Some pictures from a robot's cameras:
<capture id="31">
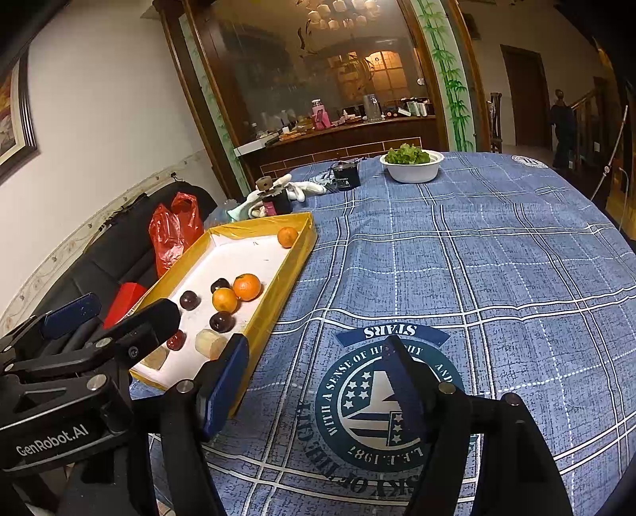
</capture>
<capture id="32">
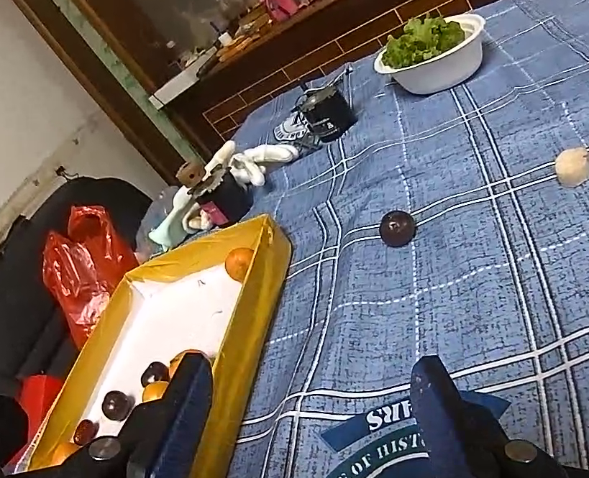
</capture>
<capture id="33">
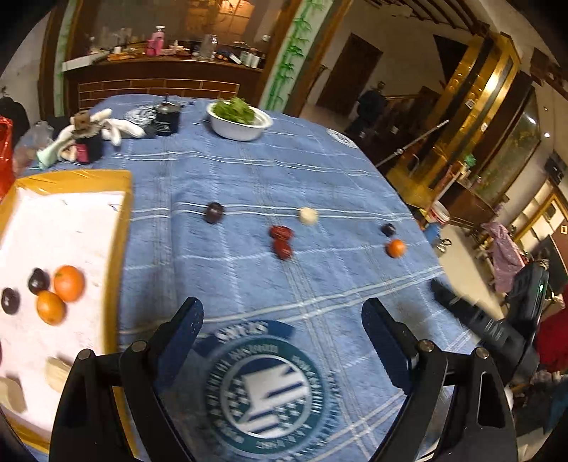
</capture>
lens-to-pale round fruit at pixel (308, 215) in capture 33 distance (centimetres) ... 33
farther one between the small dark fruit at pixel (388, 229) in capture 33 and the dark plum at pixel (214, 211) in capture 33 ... small dark fruit
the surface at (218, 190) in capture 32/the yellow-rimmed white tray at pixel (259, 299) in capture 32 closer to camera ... yellow-rimmed white tray at pixel (259, 299) in capture 32
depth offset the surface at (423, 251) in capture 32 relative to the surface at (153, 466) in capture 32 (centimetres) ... 24
